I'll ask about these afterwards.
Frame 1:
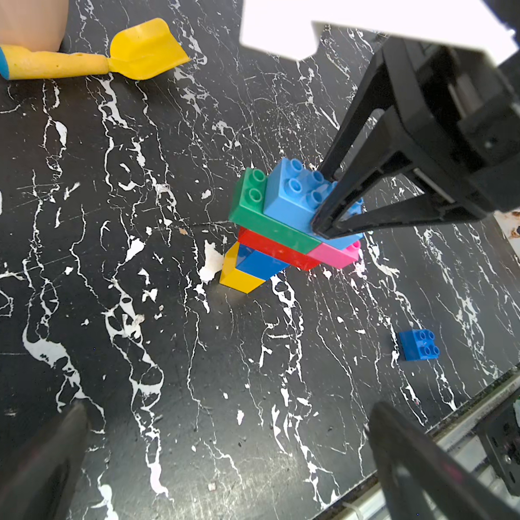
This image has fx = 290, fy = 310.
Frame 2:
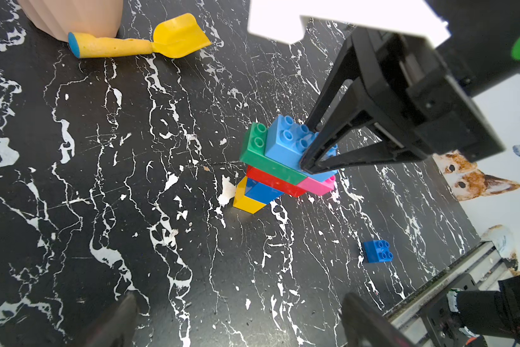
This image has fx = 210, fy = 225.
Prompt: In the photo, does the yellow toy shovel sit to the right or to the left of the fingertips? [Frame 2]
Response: Left

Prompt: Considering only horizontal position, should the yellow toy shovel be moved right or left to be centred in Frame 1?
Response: Right

